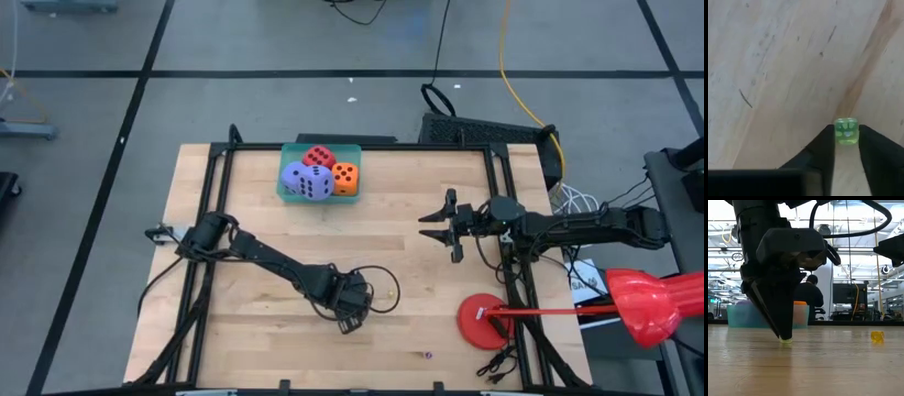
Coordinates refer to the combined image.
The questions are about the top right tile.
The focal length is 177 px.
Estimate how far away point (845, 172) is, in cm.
11.7
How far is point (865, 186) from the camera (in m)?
0.119
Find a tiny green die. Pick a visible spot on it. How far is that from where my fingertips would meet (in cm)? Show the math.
Where the fingertips would meet: at (846, 130), depth ≈ 11.0 cm
Tiny green die: at (846, 129), depth ≈ 10.7 cm
Forward = object depth - fingertip depth = 10.7 - 11.0 = -0.3 cm
Right of the fingertips ≈ 0.0 cm
Down from the fingertips ≈ -0.1 cm
Straight-line distance = √(forward² + right² + down²) = √((-0.3)² + 0.0² + (-0.1)²) = 0.3 cm
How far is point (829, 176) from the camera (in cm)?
7.4
